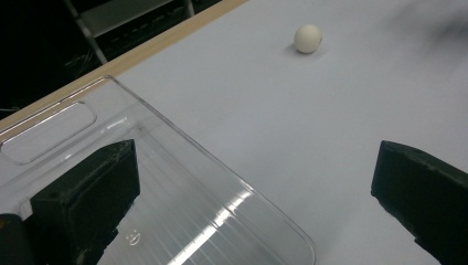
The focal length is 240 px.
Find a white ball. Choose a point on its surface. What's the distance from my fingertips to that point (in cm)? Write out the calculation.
Where the fingertips would meet: pixel (255, 146), depth: about 11.2 cm
White ball: pixel (307, 36), depth: about 33.9 cm
Ahead = object depth - fingertip depth = 33.9 - 11.2 = 22.7 cm
Right of the fingertips: about 9.6 cm
Down from the fingertips: about -14.2 cm
Straight-line distance = sqrt(ahead^2 + right^2 + down^2) = sqrt(22.7^2 + 9.6^2 + (-14.2)^2) = 28.4 cm
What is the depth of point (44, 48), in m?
1.098
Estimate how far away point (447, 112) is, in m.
0.263
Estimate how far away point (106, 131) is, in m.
0.311
